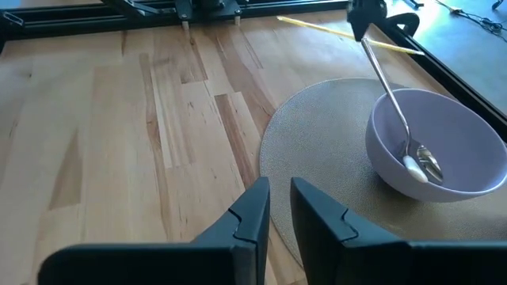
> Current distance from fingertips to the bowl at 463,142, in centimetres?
32.4
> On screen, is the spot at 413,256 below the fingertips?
yes
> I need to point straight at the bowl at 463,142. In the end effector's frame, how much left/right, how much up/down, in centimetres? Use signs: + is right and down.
24.6, 5.6
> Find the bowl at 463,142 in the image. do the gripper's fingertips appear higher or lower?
lower
